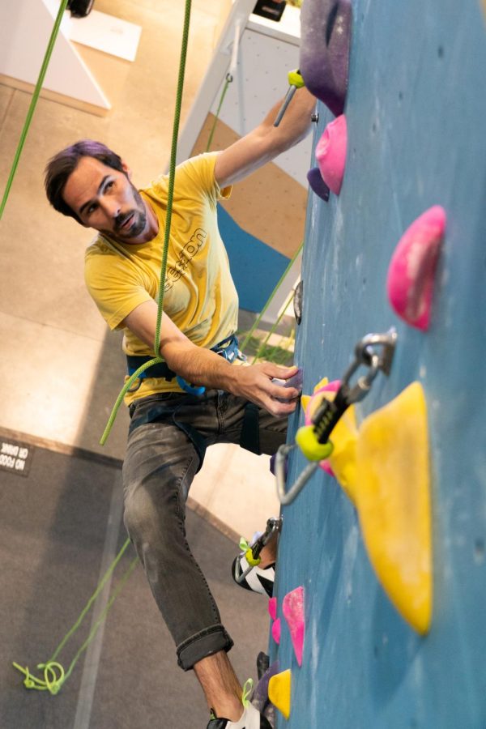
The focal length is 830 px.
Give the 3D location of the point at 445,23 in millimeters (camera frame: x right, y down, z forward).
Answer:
(146, -245, 597)

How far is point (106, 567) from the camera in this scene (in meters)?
2.53

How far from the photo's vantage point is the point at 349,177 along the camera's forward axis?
3.17 feet

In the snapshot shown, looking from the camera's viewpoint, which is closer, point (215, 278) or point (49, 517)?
point (215, 278)

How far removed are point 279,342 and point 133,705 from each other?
163 centimetres

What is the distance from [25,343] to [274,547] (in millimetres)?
1432

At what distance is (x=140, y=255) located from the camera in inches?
74.7

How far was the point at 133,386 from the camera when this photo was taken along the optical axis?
2.01 meters

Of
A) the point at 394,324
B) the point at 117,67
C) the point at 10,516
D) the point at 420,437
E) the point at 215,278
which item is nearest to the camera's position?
the point at 420,437

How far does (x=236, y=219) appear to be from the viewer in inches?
118

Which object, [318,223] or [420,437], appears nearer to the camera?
[420,437]

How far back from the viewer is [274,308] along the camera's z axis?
3.40 meters

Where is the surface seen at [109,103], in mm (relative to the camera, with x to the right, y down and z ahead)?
(-638, -1252, 3973)

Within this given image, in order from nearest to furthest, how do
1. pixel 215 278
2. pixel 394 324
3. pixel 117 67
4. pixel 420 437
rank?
pixel 420 437
pixel 394 324
pixel 215 278
pixel 117 67

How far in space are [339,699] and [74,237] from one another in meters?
2.88

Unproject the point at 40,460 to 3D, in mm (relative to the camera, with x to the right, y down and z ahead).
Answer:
(-664, 314, 2713)

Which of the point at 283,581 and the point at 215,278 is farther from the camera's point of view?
the point at 215,278

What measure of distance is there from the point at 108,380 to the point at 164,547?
1479 millimetres

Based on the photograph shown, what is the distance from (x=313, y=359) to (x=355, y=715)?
1.95 feet

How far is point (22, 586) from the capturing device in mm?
2410

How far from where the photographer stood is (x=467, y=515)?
48cm

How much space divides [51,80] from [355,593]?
11.8 feet

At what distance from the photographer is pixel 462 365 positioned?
514 millimetres
